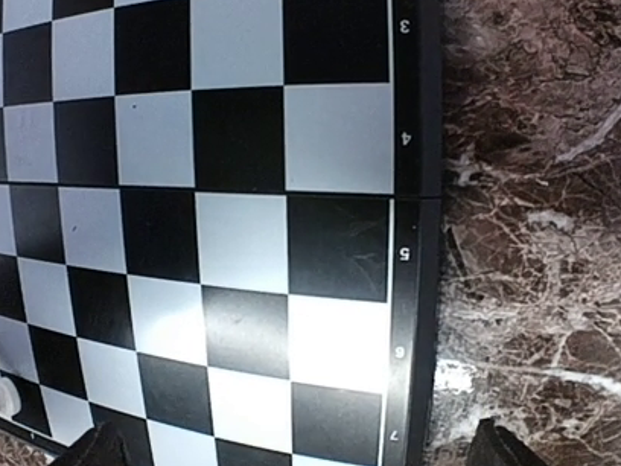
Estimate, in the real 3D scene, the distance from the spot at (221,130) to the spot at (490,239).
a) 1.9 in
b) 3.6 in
b
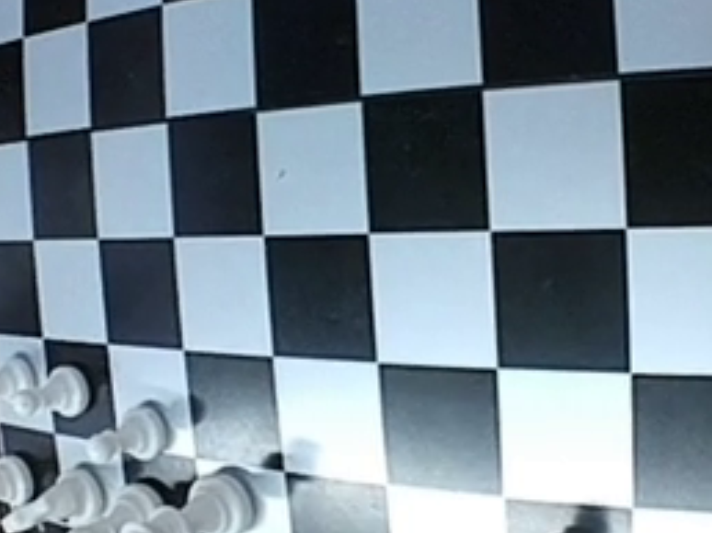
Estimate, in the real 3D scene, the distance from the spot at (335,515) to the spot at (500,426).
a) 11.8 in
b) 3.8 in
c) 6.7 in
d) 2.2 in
d
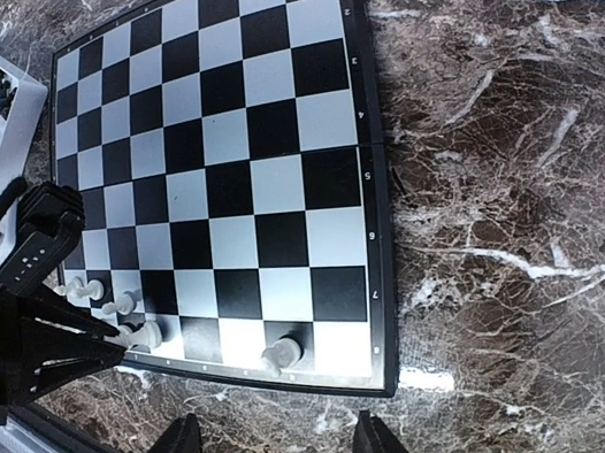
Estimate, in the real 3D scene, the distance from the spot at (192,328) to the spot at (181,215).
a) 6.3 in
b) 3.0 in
b
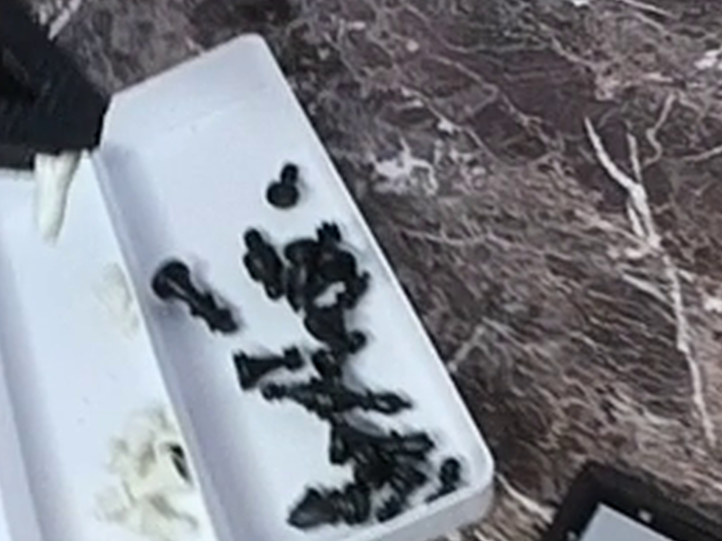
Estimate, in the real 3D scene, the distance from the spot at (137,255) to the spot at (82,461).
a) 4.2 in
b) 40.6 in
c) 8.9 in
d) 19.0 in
a
